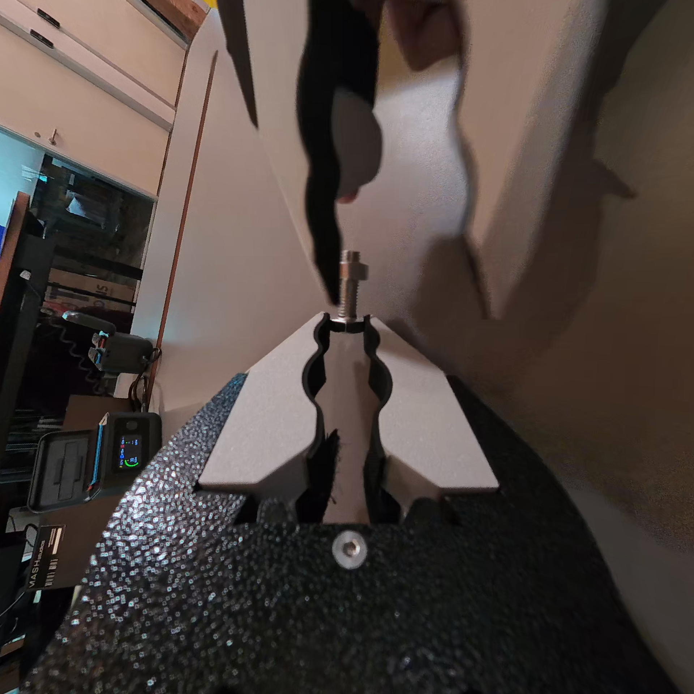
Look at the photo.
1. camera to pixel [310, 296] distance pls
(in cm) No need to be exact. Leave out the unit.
19
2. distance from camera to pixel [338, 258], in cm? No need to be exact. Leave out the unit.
12
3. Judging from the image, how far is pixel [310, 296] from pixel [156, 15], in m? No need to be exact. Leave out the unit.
5.64
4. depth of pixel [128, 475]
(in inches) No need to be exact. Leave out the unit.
11
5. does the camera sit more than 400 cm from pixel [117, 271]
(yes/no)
no
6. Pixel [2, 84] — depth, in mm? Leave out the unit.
2590
